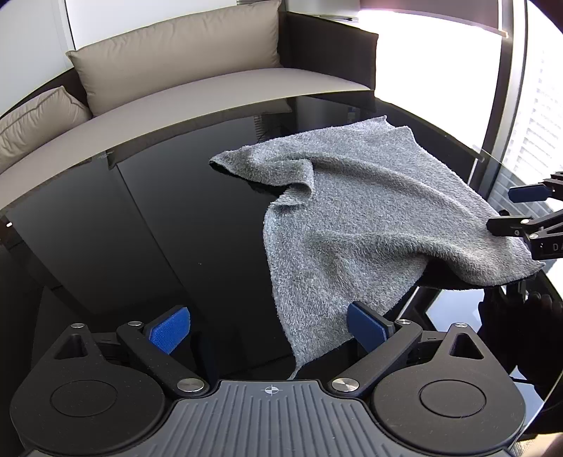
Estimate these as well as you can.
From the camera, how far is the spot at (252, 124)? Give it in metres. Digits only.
0.39
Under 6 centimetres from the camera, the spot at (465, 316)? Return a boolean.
False
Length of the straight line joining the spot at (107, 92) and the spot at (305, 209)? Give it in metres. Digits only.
1.15
